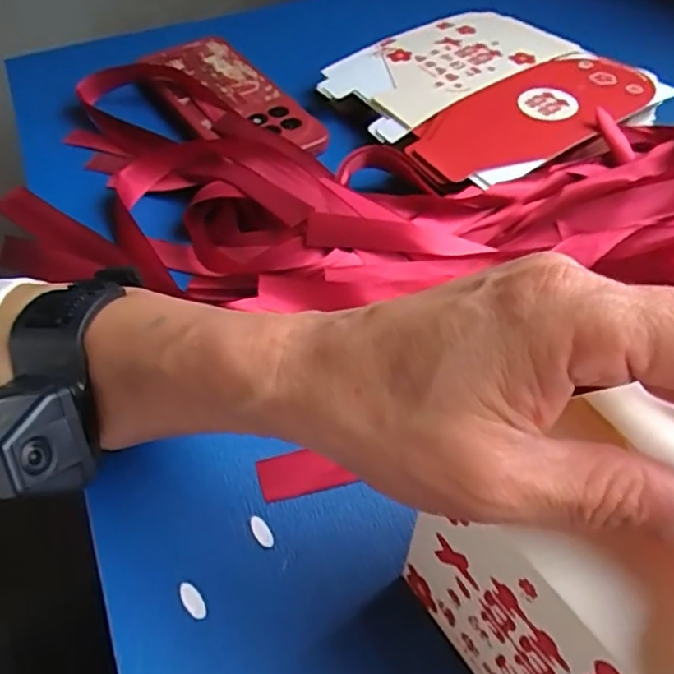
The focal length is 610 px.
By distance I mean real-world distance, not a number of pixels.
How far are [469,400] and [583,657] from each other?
0.229 ft

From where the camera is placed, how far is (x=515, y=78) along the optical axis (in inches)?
16.20

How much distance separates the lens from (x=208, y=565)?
0.233 metres

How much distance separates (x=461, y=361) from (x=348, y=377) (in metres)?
0.029

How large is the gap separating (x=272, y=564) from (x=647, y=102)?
361 mm

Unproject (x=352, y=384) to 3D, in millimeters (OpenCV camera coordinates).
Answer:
(3, 11, 154)

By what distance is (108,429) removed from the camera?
21.4cm

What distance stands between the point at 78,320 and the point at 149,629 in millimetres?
110

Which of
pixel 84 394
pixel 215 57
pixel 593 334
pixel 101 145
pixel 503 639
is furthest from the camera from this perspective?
pixel 215 57

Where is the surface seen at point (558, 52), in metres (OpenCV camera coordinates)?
(0.157, -0.204, 0.439)

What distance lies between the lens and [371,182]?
381 millimetres

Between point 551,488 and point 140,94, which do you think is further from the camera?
point 140,94

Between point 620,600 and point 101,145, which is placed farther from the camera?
point 101,145

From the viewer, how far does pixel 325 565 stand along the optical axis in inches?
9.52

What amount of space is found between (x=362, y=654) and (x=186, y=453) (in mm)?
101

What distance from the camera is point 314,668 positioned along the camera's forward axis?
0.217 metres

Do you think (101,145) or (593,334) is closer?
(593,334)

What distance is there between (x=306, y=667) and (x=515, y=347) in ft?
0.474

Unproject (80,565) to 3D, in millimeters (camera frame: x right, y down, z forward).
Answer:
(-231, 204, 551)

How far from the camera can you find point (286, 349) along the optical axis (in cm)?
17.2

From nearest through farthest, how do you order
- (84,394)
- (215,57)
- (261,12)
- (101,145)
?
(84,394) < (101,145) < (215,57) < (261,12)

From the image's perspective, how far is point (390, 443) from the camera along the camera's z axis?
0.490 feet

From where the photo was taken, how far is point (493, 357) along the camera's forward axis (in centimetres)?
14.1
